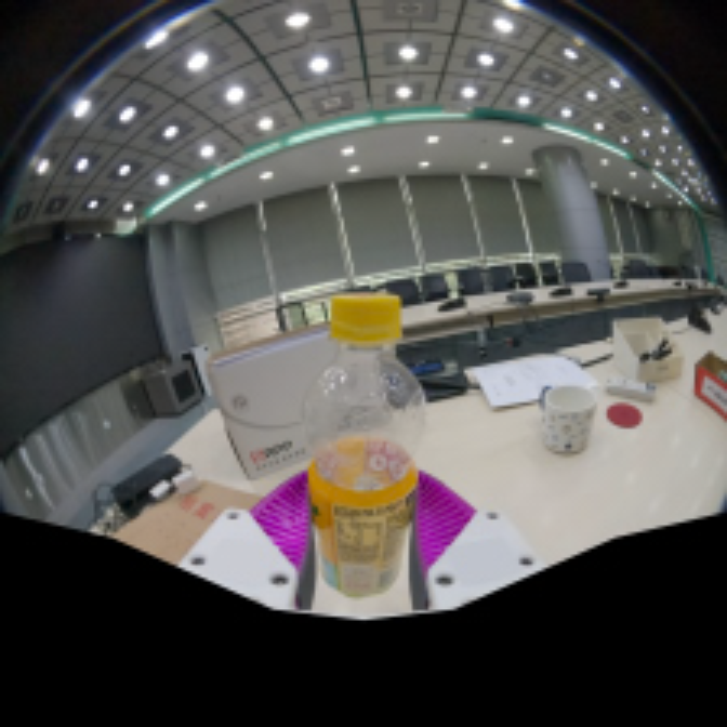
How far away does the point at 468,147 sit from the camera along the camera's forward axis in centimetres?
326.2

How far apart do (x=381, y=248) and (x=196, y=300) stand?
3.416 meters

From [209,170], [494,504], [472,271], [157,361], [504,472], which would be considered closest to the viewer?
[494,504]

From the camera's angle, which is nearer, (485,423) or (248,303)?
(485,423)

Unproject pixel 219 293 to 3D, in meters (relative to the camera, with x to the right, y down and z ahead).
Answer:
(-2.727, -1.297, 4.743)

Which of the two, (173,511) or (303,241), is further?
(303,241)

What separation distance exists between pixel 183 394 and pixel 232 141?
3181 mm

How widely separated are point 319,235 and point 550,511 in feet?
17.186

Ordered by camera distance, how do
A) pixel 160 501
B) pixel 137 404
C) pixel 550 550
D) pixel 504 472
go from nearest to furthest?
pixel 550 550, pixel 504 472, pixel 160 501, pixel 137 404

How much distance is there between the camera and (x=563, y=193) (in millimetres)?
2983

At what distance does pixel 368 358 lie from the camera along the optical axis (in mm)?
114

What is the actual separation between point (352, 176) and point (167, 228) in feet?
11.032

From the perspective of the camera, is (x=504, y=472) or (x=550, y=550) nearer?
(x=550, y=550)

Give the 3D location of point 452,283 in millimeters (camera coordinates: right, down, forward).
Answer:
(1730, -1532, 5203)

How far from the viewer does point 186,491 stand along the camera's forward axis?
1.406 feet

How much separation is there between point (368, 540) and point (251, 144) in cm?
372.2

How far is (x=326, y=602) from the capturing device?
0.712 ft

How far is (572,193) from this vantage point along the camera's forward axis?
284.5 cm

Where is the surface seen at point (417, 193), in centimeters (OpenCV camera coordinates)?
(103.2, -329.3, 474.2)

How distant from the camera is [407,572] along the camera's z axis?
24.3 cm

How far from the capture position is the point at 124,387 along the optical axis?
8.844 ft

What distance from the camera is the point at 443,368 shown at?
0.702 meters

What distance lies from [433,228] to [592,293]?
3.984 meters
